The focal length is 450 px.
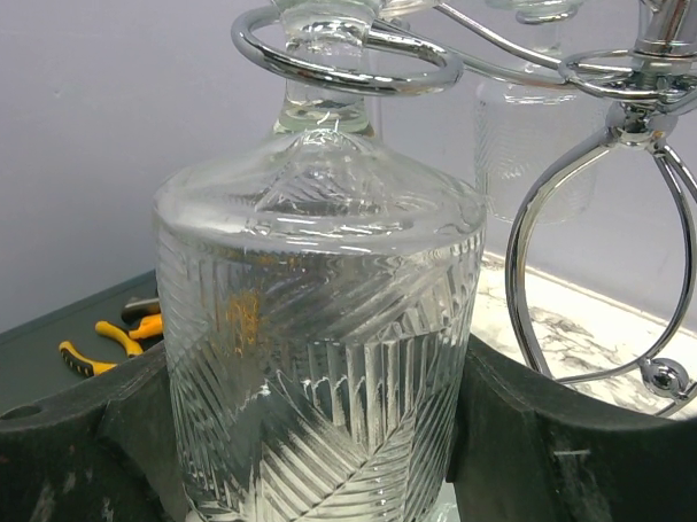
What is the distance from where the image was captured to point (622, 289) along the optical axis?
0.554 m

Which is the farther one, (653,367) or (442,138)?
(442,138)

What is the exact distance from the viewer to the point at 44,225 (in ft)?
1.652

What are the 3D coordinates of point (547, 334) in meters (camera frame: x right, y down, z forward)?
(0.224, 0.083, 0.506)

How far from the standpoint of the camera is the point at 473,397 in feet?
0.268

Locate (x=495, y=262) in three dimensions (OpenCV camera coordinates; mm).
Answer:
(207, 2, 635)

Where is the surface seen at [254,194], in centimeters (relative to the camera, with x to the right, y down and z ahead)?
(-1.8, -1.3, 8.6)

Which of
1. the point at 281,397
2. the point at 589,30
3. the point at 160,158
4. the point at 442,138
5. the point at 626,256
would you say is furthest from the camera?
the point at 442,138

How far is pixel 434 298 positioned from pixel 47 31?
0.538 metres

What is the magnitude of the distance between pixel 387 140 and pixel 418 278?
0.672 metres

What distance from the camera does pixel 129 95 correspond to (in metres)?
0.524

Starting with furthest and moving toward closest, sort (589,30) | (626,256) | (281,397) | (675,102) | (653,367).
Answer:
1. (626,256)
2. (589,30)
3. (653,367)
4. (675,102)
5. (281,397)

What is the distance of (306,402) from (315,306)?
19 mm

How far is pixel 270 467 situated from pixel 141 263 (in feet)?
1.918

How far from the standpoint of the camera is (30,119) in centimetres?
46.2

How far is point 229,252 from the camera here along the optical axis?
0.255 feet

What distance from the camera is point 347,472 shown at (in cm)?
8.9

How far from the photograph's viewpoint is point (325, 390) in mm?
83

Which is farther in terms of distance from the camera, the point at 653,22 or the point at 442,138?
the point at 442,138

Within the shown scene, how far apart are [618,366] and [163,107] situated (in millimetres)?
600

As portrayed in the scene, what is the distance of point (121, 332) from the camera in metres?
0.438

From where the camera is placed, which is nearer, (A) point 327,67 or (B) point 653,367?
(A) point 327,67

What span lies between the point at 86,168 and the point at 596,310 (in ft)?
2.055
